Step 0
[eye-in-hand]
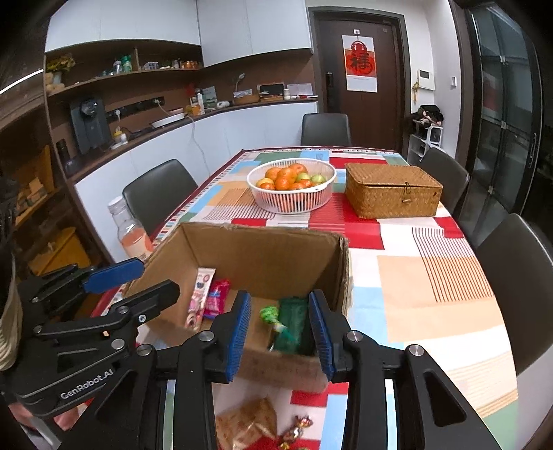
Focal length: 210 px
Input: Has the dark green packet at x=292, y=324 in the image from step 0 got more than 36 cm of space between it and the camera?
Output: no
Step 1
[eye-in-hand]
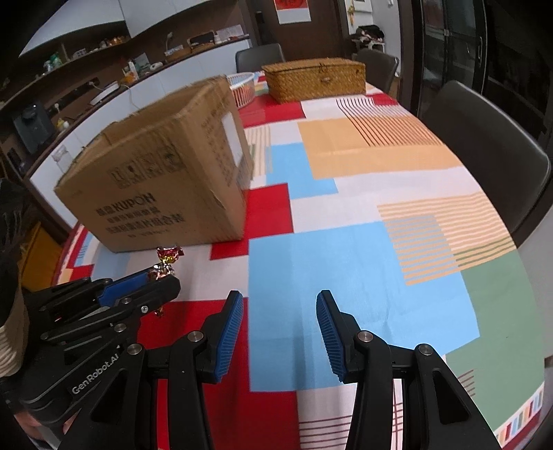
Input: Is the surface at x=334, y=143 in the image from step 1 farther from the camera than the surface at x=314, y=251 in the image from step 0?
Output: yes
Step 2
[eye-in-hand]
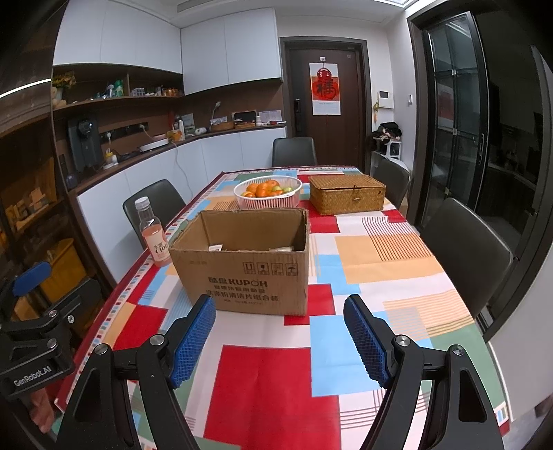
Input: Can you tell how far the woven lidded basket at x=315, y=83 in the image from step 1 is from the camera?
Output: 42.2 cm
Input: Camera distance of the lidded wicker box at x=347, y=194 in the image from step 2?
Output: 67.2 cm
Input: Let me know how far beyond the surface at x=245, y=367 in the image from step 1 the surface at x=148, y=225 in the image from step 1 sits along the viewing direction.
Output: 4.8 cm
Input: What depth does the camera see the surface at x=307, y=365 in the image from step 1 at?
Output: 15.3 cm
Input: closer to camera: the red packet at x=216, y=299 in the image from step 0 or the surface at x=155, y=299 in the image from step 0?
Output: the surface at x=155, y=299 in the image from step 0
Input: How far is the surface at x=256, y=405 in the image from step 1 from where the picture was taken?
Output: 13.7 cm
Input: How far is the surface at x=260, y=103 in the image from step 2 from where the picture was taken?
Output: 199.5 cm
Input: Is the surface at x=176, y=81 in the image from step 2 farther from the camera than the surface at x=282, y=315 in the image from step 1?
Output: yes
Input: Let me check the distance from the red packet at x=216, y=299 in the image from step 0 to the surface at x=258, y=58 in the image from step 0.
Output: 219.4 cm
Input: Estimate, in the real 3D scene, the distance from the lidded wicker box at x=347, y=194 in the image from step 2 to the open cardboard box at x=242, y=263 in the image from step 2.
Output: 49.0 cm
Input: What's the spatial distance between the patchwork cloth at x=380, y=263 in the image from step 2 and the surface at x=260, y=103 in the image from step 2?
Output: 221.2 cm
